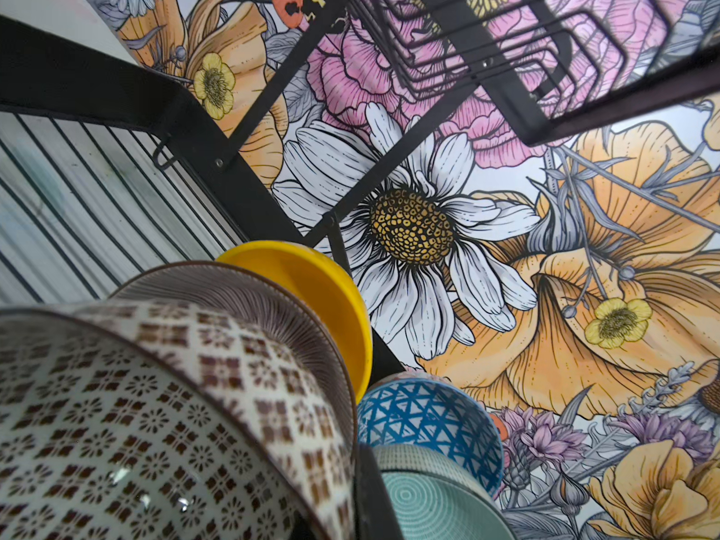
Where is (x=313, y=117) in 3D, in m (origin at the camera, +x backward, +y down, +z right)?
(-0.365, -0.165, -0.056)

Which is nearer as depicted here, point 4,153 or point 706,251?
point 4,153

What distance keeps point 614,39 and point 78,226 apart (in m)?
0.453

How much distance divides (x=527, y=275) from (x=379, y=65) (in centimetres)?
27.2

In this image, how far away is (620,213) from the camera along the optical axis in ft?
1.092

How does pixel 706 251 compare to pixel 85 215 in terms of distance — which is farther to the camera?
pixel 706 251

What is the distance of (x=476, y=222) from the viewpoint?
36.0 cm

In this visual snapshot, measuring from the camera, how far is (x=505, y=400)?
0.413 m

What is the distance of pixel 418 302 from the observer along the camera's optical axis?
0.400m

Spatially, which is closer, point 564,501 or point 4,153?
point 4,153

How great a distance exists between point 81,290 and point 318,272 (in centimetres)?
13.6

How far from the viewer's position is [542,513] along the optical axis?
17.76 inches

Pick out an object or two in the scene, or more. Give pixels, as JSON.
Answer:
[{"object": "blue bowl", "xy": [428, 420]}, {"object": "teal bowl", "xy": [437, 509]}, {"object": "yellow bowl", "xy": [313, 289]}, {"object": "pink-striped bowl", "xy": [247, 301]}, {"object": "patterned bowl", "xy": [105, 424]}]

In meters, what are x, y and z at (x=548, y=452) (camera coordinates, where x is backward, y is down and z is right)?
(-0.422, 0.235, 0.257)

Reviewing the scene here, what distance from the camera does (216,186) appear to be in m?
0.298

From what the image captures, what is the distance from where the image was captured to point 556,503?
0.441 meters

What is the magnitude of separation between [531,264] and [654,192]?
4.80 inches

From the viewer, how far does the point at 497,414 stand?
42.1cm
